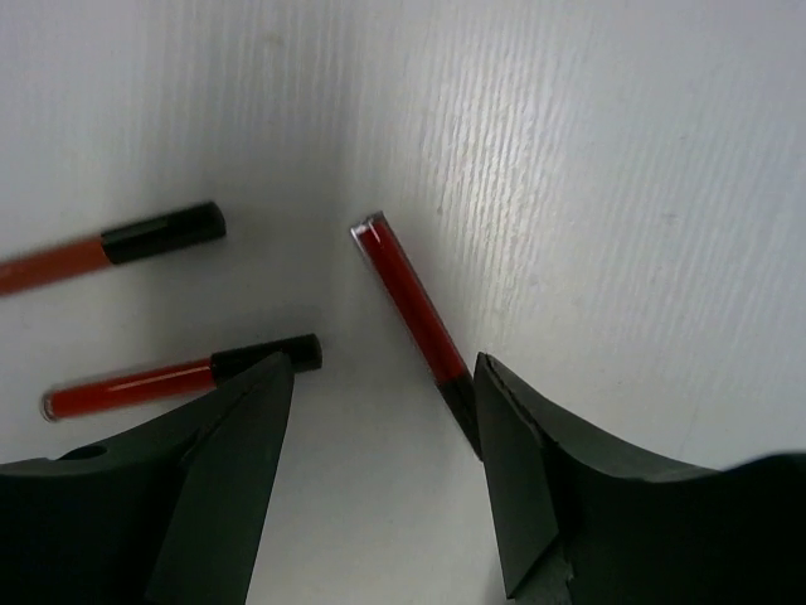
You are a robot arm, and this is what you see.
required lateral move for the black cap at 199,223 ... Left
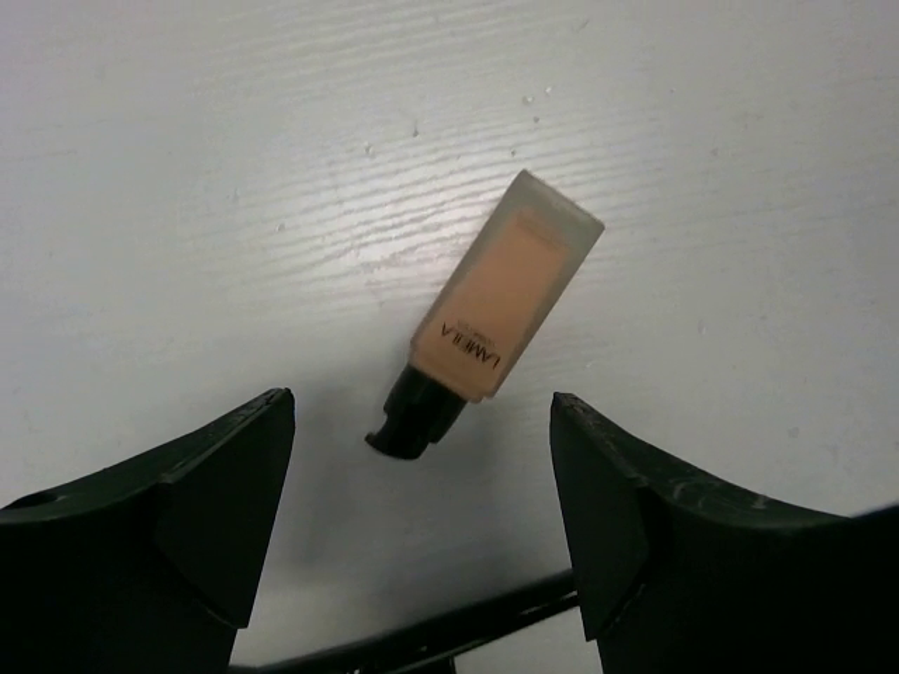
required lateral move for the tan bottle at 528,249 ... Right
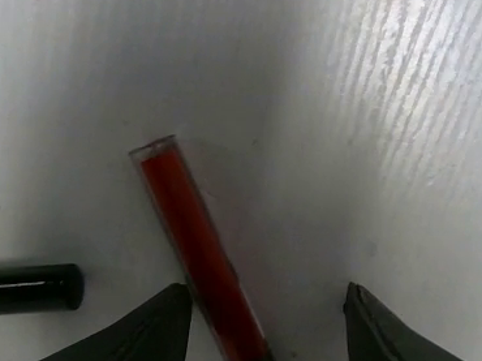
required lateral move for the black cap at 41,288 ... Left
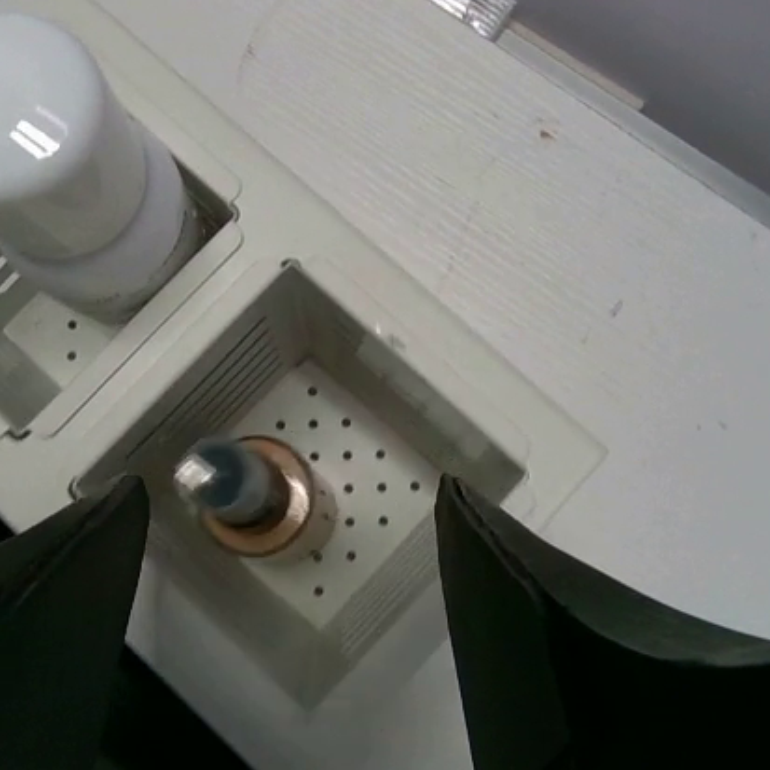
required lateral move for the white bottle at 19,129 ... Left
